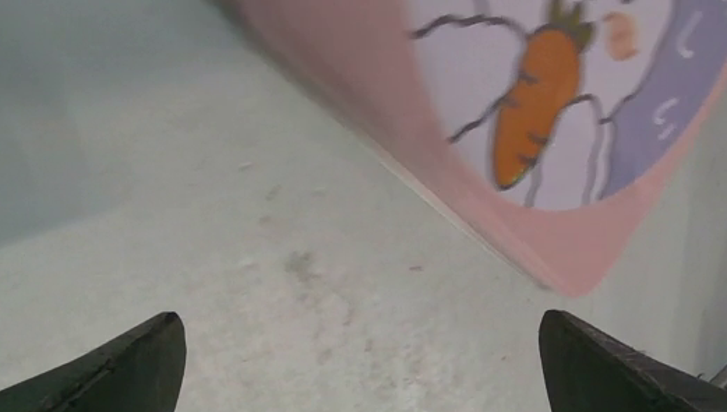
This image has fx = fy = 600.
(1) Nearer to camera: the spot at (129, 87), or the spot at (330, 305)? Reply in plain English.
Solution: Pretty sure it's the spot at (129, 87).
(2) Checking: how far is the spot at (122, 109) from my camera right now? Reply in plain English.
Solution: Roughly 16.9 centimetres.
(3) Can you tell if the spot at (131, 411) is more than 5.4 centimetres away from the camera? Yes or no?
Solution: Yes.
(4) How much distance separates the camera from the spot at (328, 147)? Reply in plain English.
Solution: It's about 21.2 centimetres away.
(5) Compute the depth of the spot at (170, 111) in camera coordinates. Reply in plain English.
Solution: The spot at (170, 111) sits about 17.7 centimetres away.
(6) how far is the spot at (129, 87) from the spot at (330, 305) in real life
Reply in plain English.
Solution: Around 10.6 centimetres.
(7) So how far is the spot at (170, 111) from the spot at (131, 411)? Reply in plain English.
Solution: I'd say 9.4 centimetres.
